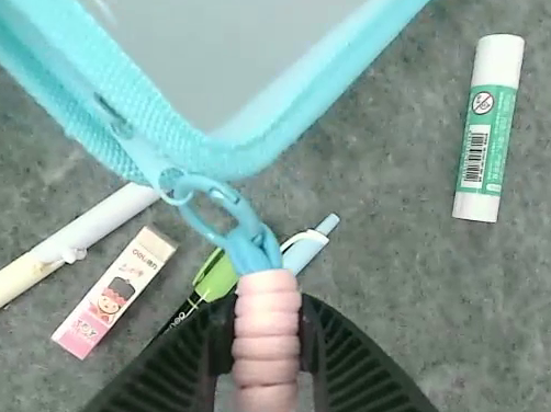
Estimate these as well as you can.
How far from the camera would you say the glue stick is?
Approx. 21.8 centimetres.
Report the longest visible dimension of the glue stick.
Approx. 8.2 centimetres.
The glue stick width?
Approx. 2.0 centimetres.
